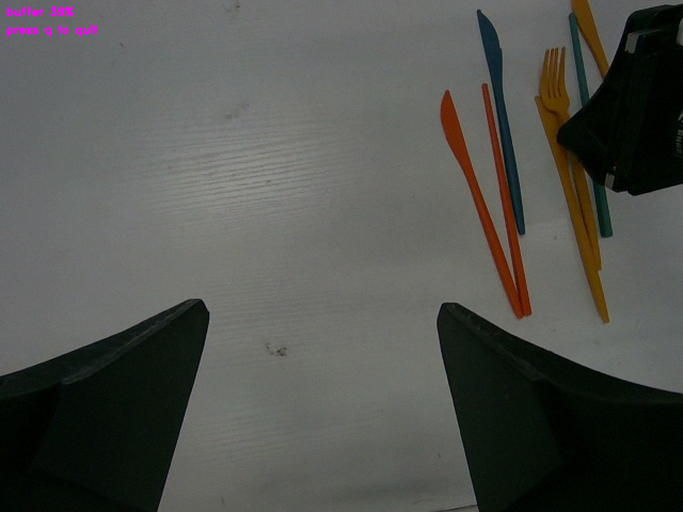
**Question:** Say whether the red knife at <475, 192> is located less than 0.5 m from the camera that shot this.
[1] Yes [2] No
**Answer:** 1

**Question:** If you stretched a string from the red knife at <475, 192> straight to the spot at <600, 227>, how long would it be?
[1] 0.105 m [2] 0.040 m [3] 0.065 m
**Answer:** 1

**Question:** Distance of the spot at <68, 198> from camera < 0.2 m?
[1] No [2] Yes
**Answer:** 1

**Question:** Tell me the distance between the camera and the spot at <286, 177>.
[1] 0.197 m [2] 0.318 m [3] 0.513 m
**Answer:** 2

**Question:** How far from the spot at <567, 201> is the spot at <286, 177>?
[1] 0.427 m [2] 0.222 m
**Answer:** 2

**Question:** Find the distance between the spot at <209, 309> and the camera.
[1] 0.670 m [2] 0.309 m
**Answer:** 2

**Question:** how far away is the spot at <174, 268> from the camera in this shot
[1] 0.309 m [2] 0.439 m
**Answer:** 1

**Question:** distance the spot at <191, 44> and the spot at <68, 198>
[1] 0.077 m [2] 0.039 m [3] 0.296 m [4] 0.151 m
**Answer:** 4

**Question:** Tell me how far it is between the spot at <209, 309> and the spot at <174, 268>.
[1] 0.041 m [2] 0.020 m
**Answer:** 1

